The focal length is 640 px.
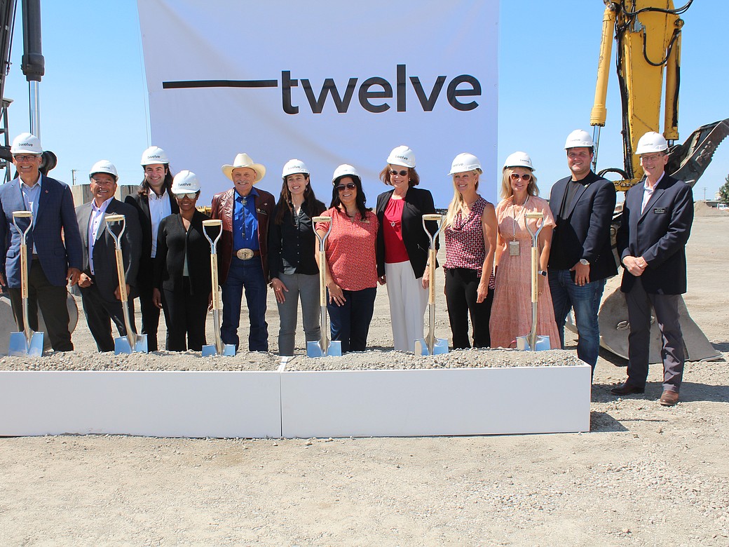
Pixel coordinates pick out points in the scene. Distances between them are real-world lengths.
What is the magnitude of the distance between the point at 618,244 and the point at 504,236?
861 millimetres

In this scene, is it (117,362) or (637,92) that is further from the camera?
(637,92)

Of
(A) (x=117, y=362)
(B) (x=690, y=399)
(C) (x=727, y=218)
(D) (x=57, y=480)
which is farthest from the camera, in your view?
(C) (x=727, y=218)

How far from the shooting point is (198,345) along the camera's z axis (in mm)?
4196

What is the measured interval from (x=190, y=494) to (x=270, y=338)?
3.78 meters

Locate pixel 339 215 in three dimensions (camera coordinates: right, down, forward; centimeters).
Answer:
(-16, -37, 404)

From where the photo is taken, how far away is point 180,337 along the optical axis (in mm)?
4185

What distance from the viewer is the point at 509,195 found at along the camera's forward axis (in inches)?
157

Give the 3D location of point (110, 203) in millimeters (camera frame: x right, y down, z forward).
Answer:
(-1633, -452, 4053)

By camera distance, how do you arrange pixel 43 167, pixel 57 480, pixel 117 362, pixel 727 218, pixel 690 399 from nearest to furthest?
pixel 57 480 → pixel 117 362 → pixel 690 399 → pixel 43 167 → pixel 727 218

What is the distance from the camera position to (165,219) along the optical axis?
4117 mm

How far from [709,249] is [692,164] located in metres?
12.7

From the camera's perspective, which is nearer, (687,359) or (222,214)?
(222,214)

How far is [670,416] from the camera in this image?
147 inches

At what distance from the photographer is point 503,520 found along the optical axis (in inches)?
98.3

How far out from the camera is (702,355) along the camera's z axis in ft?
17.2

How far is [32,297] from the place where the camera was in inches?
167

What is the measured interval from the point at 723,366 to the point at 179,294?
4161mm

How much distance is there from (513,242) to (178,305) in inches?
85.7

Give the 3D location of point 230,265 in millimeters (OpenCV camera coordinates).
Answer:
(-893, -54, 4217)

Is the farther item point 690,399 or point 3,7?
point 3,7

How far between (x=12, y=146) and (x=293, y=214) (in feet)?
5.97

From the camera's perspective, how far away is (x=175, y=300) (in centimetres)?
411
